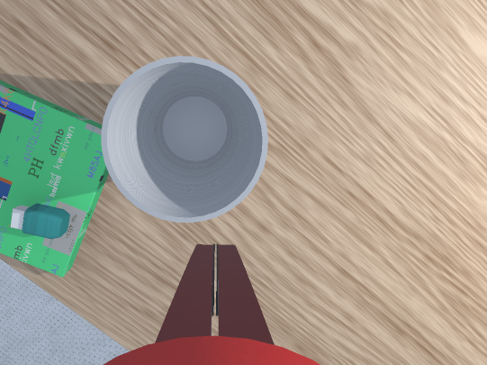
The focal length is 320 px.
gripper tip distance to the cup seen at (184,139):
158 millimetres
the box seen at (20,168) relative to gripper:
Left 160 millimetres, up 4 millimetres, forward 134 millimetres
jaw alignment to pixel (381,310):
Right 161 millimetres, down 142 millimetres
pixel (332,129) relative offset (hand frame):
Right 100 millimetres, up 34 millimetres, forward 160 millimetres
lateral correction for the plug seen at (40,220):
Left
